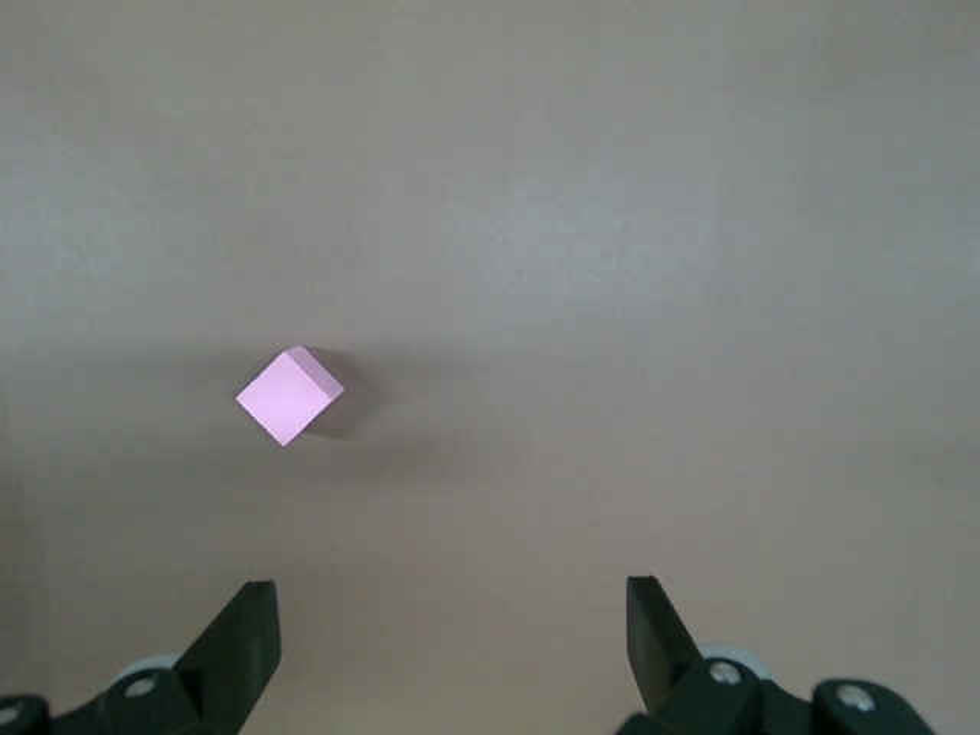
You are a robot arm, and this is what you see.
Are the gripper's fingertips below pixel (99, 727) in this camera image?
no
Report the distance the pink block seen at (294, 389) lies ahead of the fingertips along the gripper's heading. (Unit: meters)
0.354 m
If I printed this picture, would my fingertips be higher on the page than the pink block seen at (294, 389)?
no
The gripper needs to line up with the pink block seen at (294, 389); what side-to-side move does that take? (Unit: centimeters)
left by 15.9 cm
